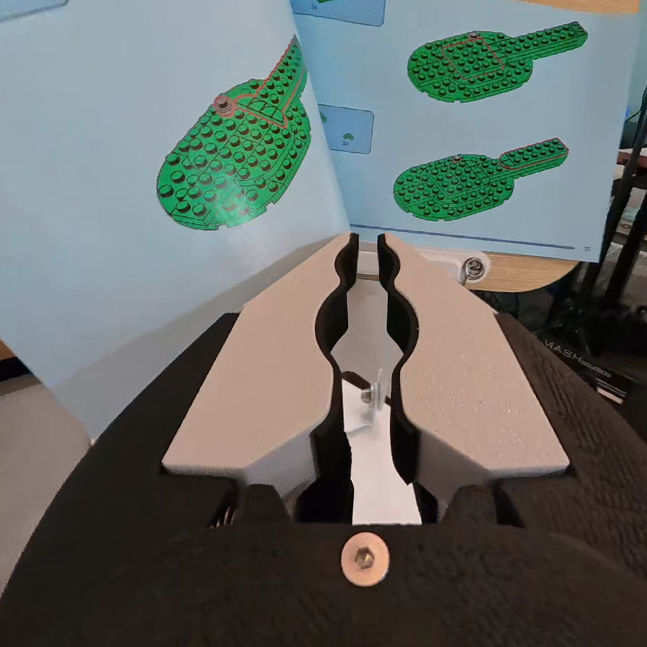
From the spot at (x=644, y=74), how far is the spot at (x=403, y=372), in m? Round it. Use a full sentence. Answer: distance from the spot at (x=644, y=74) to the spot at (x=403, y=372) is roughly 3.70 m
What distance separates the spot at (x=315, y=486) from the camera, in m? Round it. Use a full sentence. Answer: Relative to the camera, the spot at (x=315, y=486) sits at a depth of 0.28 m.
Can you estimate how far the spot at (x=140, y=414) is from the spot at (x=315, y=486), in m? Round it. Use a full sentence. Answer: The actual distance between the spot at (x=315, y=486) and the spot at (x=140, y=414) is close to 0.22 m.
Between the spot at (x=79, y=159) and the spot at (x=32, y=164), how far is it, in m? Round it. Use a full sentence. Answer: The 3D distance between the spot at (x=32, y=164) and the spot at (x=79, y=159) comes to 0.01 m.
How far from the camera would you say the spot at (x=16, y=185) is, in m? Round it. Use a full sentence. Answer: Judging by eye, the spot at (x=16, y=185) is 0.12 m from the camera.
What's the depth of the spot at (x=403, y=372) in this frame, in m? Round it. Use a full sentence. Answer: Measured from the camera, the spot at (x=403, y=372) is 0.08 m away.
